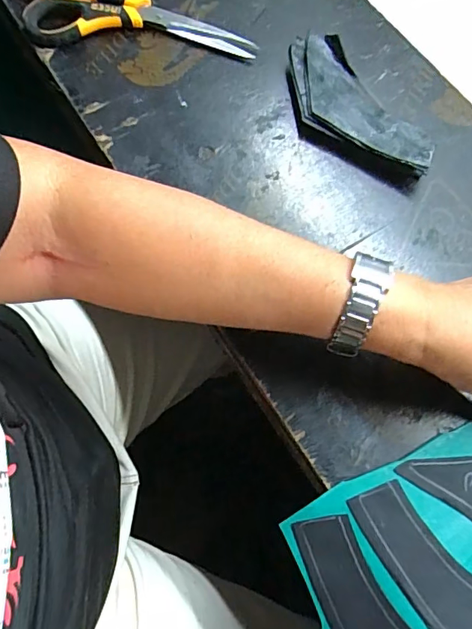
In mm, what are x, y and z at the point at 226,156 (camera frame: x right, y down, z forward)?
(-7, -124, 357)

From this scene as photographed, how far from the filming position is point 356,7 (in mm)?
387

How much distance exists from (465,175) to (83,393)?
0.369 meters

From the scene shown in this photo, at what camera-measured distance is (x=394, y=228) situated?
1.101 feet

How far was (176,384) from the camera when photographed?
52.2 centimetres

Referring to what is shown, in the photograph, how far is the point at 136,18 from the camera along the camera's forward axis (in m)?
0.391

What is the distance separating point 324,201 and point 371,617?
0.272 m

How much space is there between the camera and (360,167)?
1.153 ft

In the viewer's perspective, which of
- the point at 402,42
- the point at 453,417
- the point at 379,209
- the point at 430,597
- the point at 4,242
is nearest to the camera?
the point at 4,242

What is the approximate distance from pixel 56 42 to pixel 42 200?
229mm

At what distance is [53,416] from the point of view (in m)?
0.356

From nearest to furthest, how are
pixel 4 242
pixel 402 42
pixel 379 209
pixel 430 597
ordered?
pixel 4 242 → pixel 430 597 → pixel 379 209 → pixel 402 42

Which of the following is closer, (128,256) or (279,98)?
(128,256)

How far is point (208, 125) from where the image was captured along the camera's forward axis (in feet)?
1.205

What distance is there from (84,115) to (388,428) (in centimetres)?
32.8

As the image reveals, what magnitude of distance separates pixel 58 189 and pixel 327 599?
27.9cm

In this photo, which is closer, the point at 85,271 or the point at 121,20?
the point at 85,271

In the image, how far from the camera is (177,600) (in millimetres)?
398

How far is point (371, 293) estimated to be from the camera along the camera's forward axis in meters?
0.234

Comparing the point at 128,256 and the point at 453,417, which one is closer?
the point at 128,256

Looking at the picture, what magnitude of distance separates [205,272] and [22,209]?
0.309 feet

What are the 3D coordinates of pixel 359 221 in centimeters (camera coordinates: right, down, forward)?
(9.3, -7.0, 33.7)

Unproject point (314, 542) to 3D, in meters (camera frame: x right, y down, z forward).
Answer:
(0.048, 0.138, 0.283)
